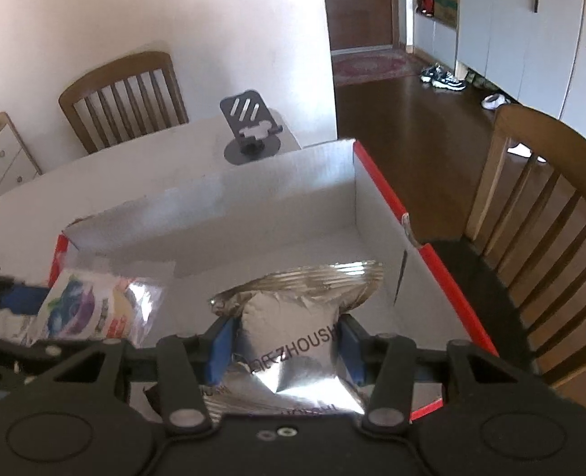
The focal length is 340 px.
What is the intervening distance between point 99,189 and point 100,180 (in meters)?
0.027

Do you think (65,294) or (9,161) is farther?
(9,161)

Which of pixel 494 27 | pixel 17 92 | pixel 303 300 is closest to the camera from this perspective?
pixel 303 300

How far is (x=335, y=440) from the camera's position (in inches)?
2.04

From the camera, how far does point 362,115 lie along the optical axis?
1.887 m

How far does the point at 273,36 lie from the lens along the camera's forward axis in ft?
3.386

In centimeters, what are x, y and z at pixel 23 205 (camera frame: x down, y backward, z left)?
(-6.5, -49.5, 51.7)

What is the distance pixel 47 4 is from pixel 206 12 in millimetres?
573

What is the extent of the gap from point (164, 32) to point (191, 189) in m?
0.991

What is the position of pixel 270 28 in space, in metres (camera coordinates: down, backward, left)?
(-0.724, -1.009, 0.075)

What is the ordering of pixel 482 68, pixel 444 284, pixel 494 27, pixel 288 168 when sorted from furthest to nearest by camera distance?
pixel 482 68, pixel 494 27, pixel 288 168, pixel 444 284

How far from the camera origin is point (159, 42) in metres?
0.948

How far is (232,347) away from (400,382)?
72 mm

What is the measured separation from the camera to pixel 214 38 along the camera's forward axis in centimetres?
99.1

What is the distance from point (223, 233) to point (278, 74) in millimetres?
1028

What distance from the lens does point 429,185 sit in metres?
1.457

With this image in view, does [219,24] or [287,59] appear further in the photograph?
[287,59]

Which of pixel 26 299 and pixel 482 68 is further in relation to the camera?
pixel 482 68

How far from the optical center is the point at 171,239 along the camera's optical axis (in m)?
0.297

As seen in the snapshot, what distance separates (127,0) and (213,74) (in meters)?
0.425

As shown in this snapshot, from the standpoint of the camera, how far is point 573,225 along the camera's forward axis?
3.783ft

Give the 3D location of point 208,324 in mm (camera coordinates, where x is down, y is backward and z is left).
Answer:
(79, -298, 78)

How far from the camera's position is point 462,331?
0.169 metres
